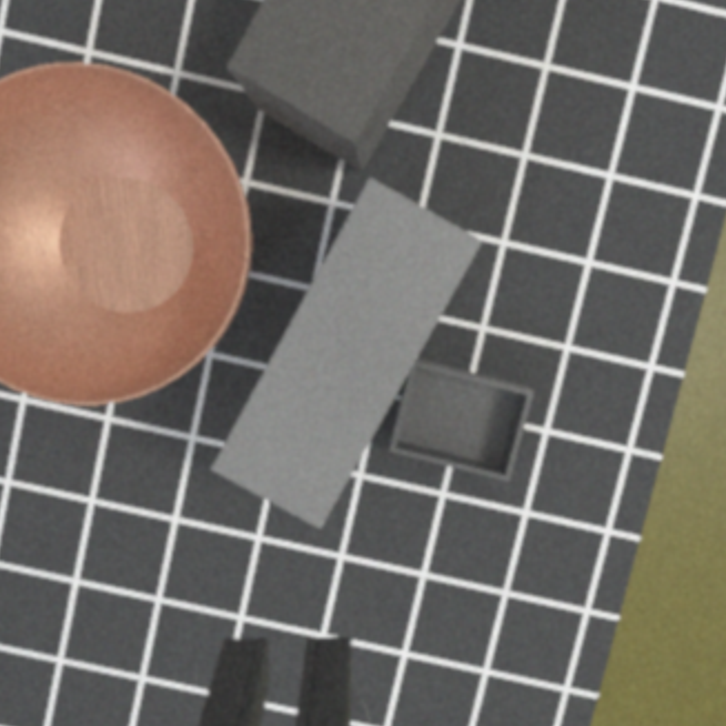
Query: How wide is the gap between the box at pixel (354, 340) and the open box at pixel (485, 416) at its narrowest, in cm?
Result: 0.4
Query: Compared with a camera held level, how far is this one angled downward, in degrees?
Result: 85
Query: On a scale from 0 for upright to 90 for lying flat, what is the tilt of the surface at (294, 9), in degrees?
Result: 90
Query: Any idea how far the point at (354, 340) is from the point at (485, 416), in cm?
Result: 14.3
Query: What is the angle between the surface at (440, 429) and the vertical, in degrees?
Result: 90
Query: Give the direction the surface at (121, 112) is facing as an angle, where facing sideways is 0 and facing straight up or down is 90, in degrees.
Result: 35
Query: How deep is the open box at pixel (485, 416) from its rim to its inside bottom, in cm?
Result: 2.5
